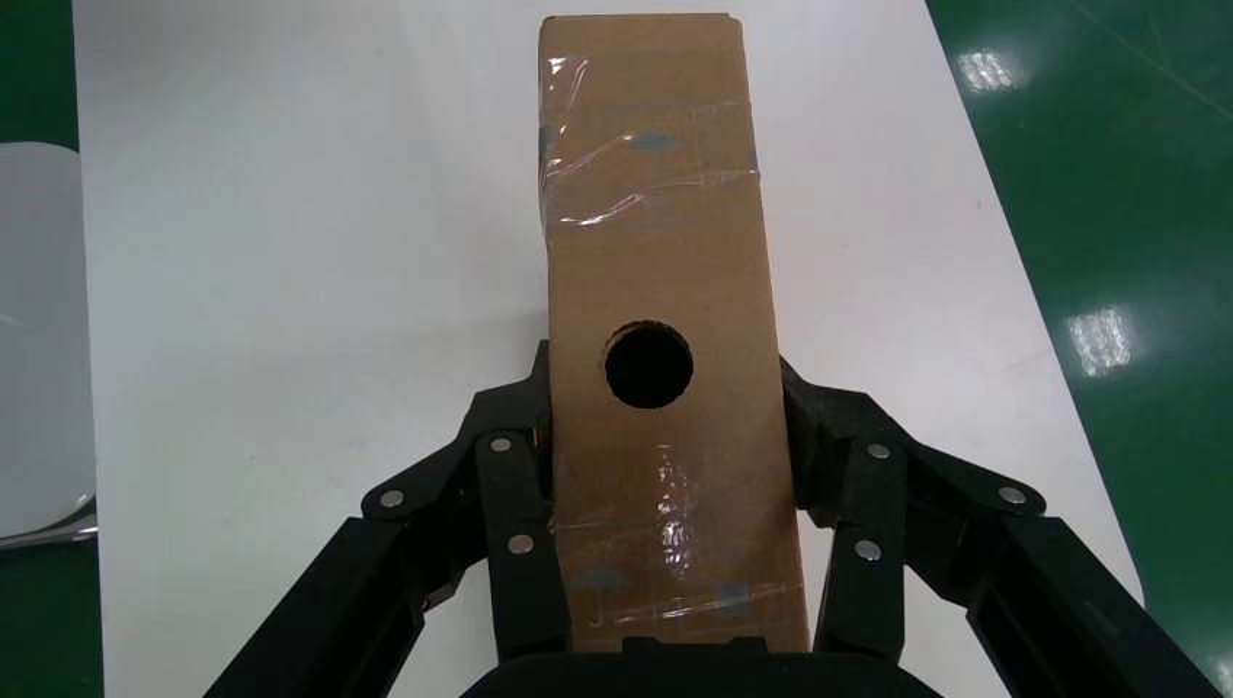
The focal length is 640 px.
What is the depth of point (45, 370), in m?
0.606
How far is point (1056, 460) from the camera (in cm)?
39.1
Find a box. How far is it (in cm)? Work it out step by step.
Position in the image: (678, 548)
Opposite edges: (550, 347), (773, 324)
Size in pixels = sqrt((773 - 550)**2 + (347 - 324)**2) = 224 px
Actual size ~ 4.8 cm
Depth = focal length * actual size / size in pixels = 640 * 4.8 / 224 = 13.7 cm
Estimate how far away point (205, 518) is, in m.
0.338
